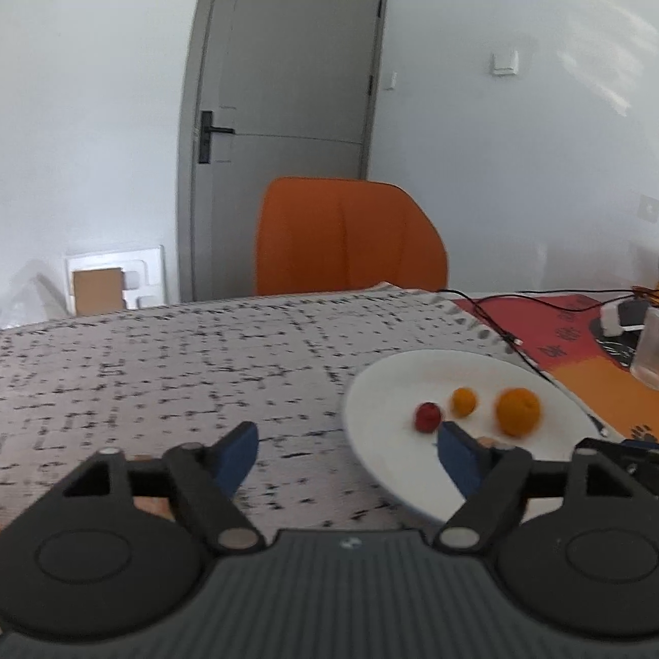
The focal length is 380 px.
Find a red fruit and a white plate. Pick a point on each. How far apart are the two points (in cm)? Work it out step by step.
Red fruit: at (428, 412), depth: about 28.5 cm
White plate: at (399, 456), depth: about 26.0 cm
Difference in the image plane: about 3.7 cm
Depth difference = 28.5 - 26.0 = 2.5 cm
Total distance = sqrt(difference in the image plane^2 + depth difference^2) = sqrt(3.7^2 + 2.5^2) = 4.5 cm
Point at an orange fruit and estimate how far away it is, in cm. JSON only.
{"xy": [518, 410], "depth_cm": 28.2}
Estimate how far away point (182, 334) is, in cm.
39.6
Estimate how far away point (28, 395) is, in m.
0.255
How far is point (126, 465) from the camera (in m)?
0.081
